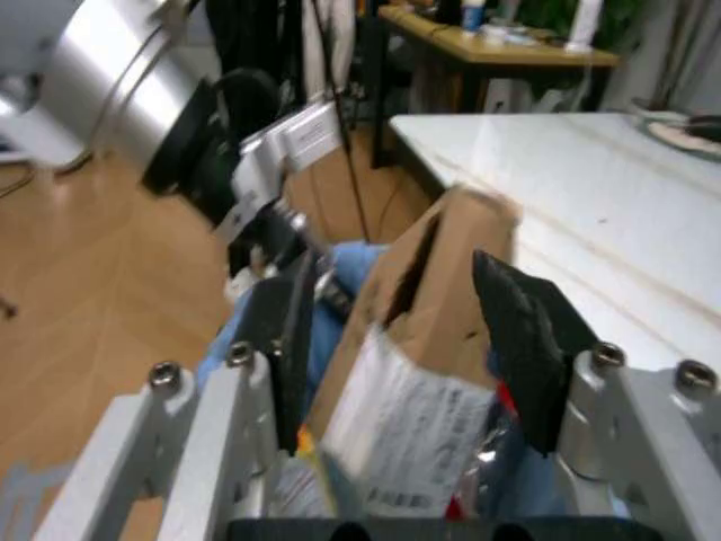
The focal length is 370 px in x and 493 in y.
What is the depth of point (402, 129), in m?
0.684
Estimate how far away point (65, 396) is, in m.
1.188
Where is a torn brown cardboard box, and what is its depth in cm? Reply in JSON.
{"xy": [407, 378], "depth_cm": 20.2}
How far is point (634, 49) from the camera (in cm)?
255.5
